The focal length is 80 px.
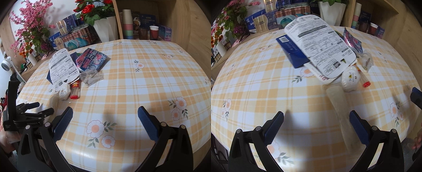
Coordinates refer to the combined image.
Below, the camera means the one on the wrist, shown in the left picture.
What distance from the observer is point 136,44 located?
0.372 m

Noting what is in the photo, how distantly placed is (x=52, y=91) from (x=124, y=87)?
26.3 cm

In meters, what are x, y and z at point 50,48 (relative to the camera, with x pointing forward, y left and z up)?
(0.826, 0.747, 0.490)

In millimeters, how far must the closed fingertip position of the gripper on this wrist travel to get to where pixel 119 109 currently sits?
52

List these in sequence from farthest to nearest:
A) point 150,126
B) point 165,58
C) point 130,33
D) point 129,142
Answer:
1. point 130,33
2. point 165,58
3. point 129,142
4. point 150,126

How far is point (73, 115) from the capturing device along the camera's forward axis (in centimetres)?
18.1

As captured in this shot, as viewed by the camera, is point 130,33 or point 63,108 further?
point 130,33

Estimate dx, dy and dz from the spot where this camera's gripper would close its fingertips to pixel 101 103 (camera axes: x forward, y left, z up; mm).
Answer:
(60, 11, -8)

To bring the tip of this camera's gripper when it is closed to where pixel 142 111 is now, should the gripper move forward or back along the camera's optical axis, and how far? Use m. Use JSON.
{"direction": "back", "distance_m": 0.034}

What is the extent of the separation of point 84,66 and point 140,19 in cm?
63.7

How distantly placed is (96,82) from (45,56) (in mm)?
1131

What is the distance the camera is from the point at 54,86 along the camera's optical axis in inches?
9.48

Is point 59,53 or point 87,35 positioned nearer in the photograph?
point 59,53

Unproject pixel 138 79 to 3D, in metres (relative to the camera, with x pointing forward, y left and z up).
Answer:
(0.211, -0.090, 0.013)

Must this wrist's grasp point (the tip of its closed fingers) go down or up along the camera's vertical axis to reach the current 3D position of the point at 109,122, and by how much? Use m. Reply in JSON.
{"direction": "down", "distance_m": 0.040}

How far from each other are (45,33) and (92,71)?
110.3 cm

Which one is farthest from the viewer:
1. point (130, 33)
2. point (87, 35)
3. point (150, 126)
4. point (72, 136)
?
point (87, 35)

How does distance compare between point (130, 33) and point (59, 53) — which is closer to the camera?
point (59, 53)

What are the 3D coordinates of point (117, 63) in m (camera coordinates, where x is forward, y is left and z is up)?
(0.282, -0.042, 0.075)

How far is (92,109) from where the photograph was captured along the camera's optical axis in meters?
0.183

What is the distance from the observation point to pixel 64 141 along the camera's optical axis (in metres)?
0.136

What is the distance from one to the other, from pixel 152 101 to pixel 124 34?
47.1 cm

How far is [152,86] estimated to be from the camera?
0.612 feet

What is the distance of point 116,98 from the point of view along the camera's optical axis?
0.189 metres

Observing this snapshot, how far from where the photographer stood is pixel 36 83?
358 mm

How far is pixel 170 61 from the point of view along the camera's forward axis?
0.778ft

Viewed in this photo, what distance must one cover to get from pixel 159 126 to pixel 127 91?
0.137 m
